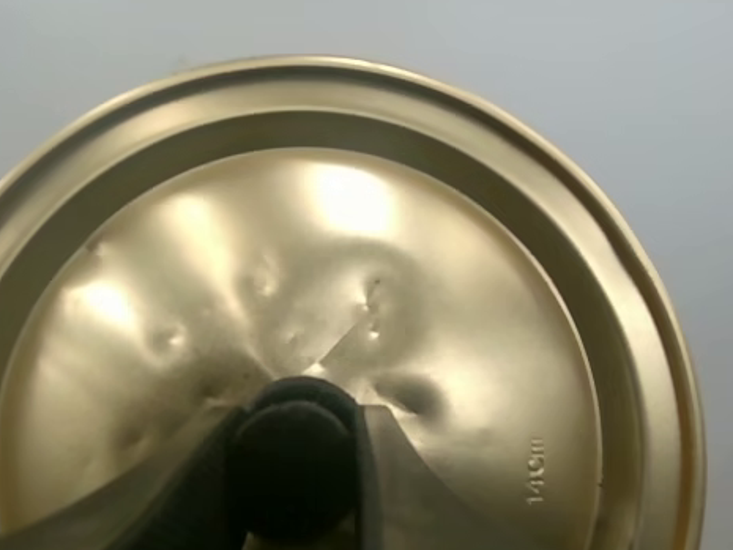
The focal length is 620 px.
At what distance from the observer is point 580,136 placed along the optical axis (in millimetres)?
433

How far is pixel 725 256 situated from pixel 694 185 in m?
0.062

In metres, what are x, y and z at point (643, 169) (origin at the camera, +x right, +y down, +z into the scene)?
(0.201, -0.077, 0.444)

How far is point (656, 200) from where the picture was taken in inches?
17.69

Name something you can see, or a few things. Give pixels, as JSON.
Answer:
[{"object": "lid", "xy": [481, 360]}]

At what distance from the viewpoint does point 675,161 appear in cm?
44.6

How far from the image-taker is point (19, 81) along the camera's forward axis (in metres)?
0.378

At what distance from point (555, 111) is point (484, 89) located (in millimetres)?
54

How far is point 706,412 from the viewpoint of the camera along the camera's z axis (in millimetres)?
475

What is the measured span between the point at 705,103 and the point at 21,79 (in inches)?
18.29

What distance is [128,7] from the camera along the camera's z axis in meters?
0.383

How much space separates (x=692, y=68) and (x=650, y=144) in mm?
62

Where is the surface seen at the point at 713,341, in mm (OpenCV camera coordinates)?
(269, 51, 472)

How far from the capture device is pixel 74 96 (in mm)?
382

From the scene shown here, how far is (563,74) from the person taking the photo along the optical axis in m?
0.424
